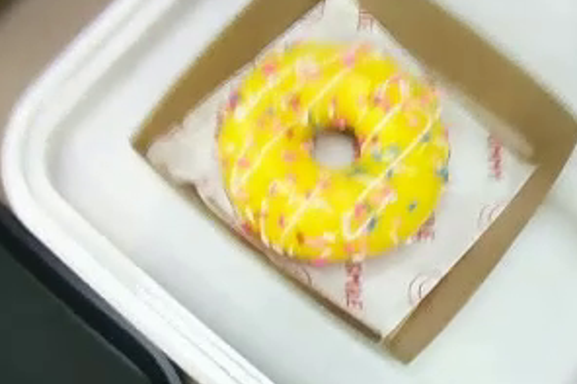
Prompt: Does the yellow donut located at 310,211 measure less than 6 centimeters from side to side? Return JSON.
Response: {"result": false}

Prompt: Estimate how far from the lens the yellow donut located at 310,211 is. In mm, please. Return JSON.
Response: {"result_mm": 260}

